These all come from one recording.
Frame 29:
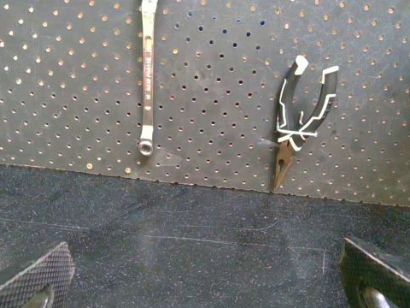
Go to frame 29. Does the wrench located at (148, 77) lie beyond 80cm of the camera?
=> No
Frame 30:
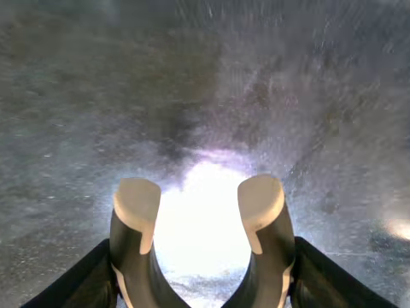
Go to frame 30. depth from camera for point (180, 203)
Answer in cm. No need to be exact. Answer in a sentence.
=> The camera is 30cm from point (180, 203).
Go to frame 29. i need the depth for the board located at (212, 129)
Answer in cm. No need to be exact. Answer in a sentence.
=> I'd estimate 35cm.
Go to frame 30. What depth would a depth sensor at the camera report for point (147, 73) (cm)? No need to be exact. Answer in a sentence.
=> It's 28cm away.
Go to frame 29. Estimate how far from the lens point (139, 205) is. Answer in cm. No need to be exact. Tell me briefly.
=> 33cm from the camera.
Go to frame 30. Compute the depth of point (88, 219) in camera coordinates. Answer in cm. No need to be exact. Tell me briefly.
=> Roughly 29cm.
